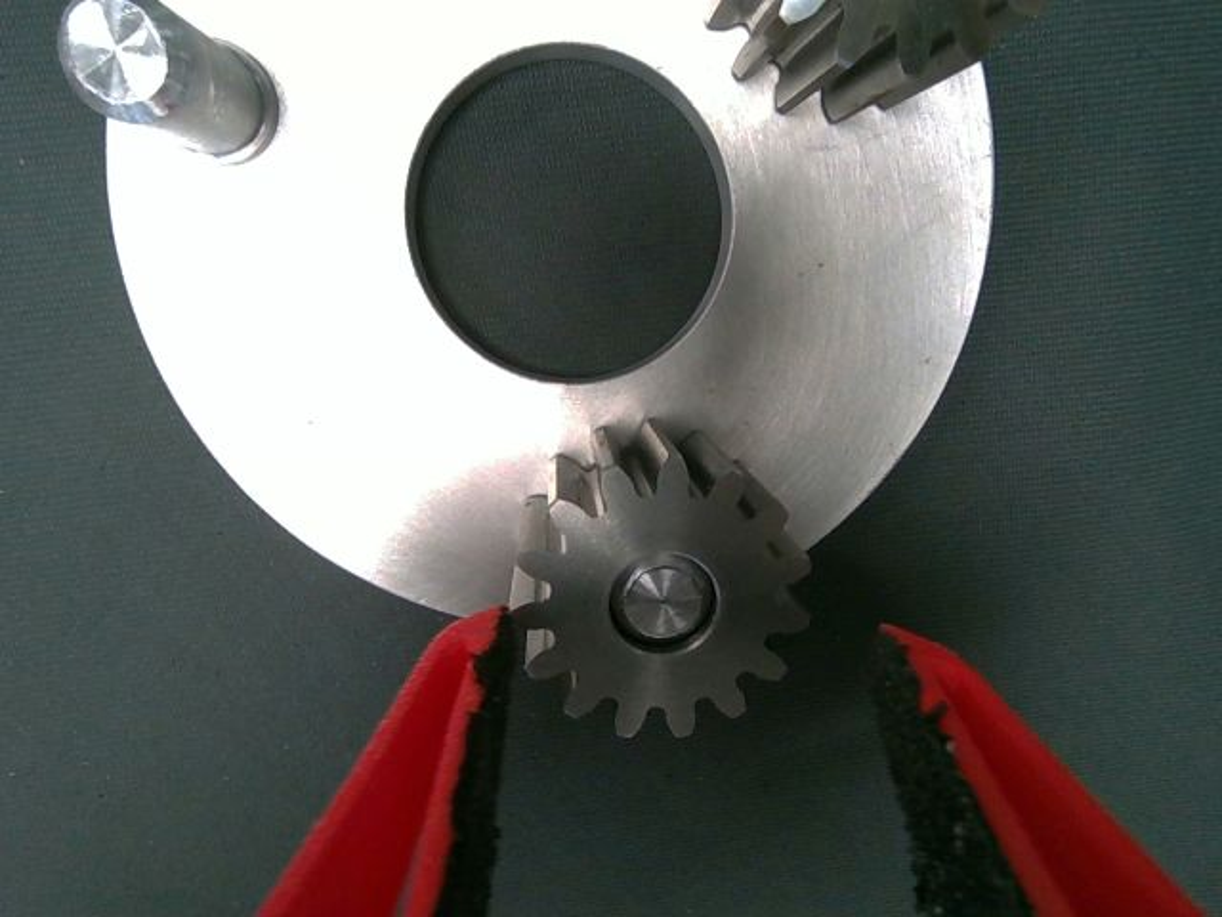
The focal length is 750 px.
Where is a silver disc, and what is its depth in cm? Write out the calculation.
Pixel: (392, 447)
Edges: (134, 307), (972, 307)
Size in the image = 972 − 134 = 838 px
Actual size ≈ 12.9 cm
Depth = focal length × actual size ÷ size in the image = 750 × 12.9 ÷ 838 = 11.5 cm
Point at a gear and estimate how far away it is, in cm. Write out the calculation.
Pixel: (659, 564)
Edges: (656, 707), (666, 439)
Size in the image = √((666 − 656)² + (707 − 439)²) = 268 px
Actual size ≈ 3.6 cm
Depth = focal length × actual size ÷ size in the image = 750 × 3.6 ÷ 268 = 10.1 cm
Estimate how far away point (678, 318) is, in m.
0.119
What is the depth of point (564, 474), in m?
0.109
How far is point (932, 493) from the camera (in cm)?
13.3
